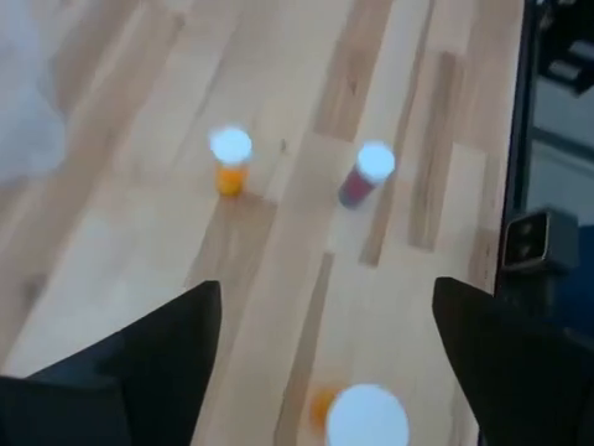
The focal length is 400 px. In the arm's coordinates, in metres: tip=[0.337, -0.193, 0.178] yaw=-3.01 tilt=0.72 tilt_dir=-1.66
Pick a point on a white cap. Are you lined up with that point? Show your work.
White cap: at (365, 415)
Going straight down, the gripper lands at: (254, 344)
Gap right in the image ≈ 0.058 m
Gap up in the image ≈ -0.042 m
Image right, in the arm's axes = (cos(yaw), sin(yaw)) = (cos(-3.01), sin(-3.01)) = (-0.991, -0.131)
Image up, in the arm's axes = (-sin(yaw), cos(yaw)) = (0.131, -0.991)
Move = gap right × image right + gap up × image up = 0.058 × (-0.991, -0.131) + (-0.042) × (0.131, -0.991) = (-0.063, 0.034) m
Goal = tip + move = (0.337, -0.193) + (-0.063, 0.034) = (0.274, -0.159) m
Distance to move = √((-0.063)² + 0.034²) = 0.072 m
Lined up (within 0.02 m)? 0.072 ≥ 0.02, so no
